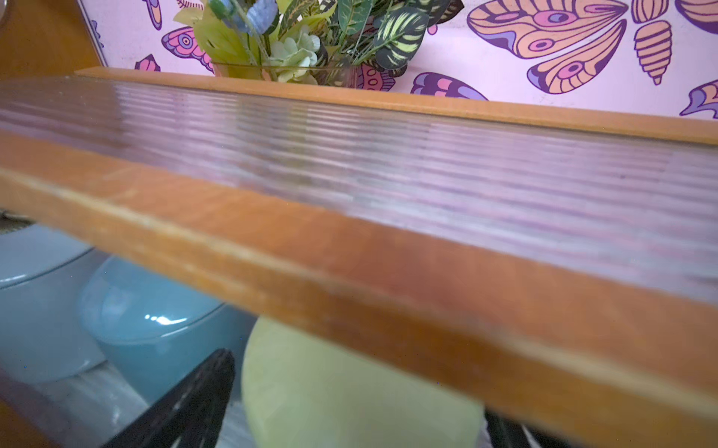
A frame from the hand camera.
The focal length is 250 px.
the blue canister seen at (158, 325) left-right relation to gripper:
Left
forward reach from the fingertips to the blue canister seen at (158, 325):
1.5 cm
